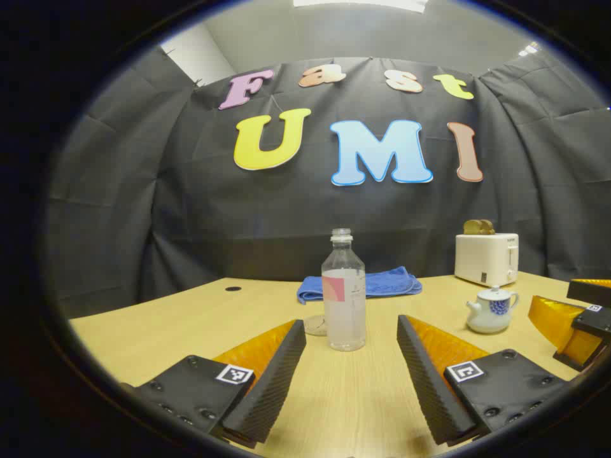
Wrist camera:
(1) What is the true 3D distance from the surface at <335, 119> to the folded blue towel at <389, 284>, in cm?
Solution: 73.9 cm.
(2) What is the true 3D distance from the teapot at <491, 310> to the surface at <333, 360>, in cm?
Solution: 26.4 cm.
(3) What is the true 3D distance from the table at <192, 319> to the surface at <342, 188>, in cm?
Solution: 66.1 cm.
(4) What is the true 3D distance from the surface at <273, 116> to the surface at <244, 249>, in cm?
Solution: 67.0 cm.
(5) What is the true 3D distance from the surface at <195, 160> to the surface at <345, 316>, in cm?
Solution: 101.9 cm.
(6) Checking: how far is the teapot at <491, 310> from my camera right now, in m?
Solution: 0.188 m.
